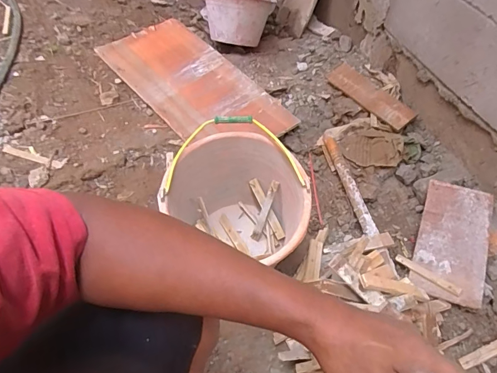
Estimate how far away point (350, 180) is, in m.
1.055
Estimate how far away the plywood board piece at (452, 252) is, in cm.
97.1
